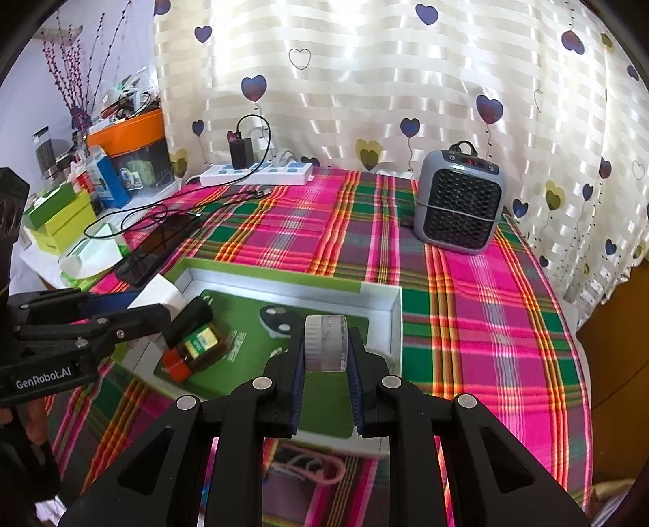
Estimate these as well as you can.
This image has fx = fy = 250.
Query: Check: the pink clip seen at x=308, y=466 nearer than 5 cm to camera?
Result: Nope.
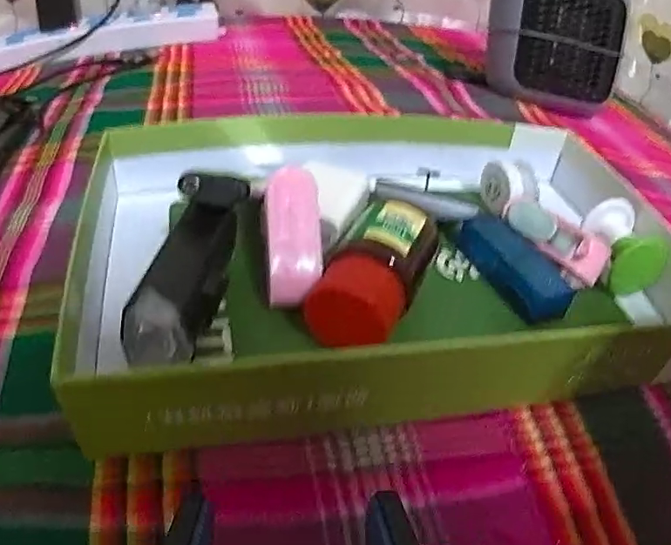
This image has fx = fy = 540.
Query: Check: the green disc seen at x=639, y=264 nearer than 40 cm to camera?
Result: Yep.
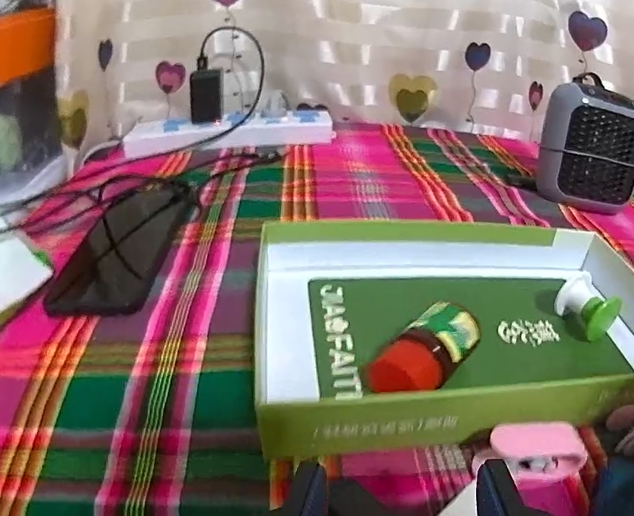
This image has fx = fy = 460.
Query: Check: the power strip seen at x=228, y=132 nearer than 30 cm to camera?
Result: Nope.
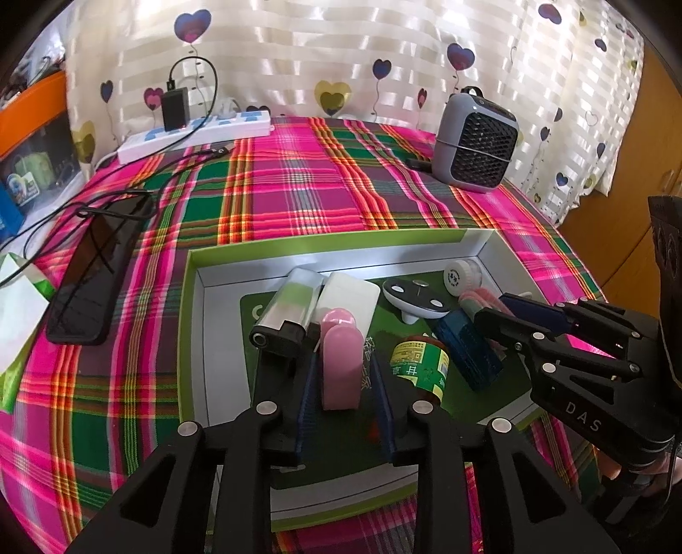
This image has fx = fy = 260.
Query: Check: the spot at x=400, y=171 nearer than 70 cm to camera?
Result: Yep.
